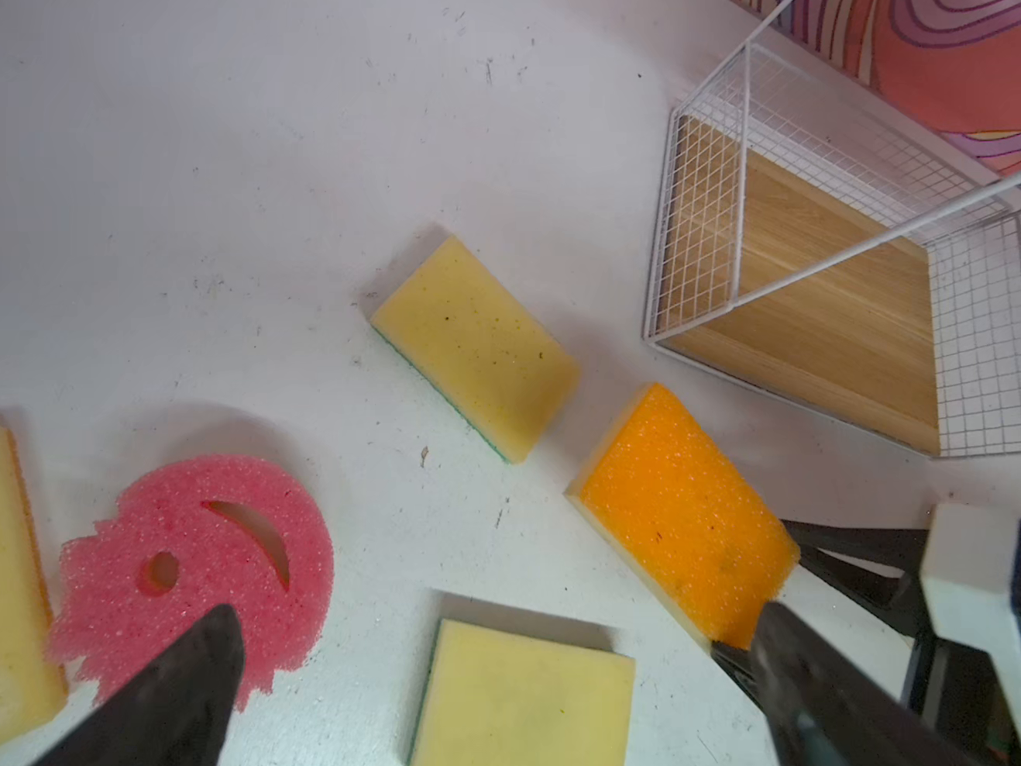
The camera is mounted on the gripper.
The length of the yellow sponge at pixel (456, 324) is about 11 cm.
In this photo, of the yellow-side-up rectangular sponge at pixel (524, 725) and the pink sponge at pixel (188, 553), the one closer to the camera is the pink sponge.
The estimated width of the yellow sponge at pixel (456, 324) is 7 cm.
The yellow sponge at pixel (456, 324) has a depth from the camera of 30 cm.
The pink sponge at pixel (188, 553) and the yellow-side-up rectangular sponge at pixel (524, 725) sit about 18 cm from each other.
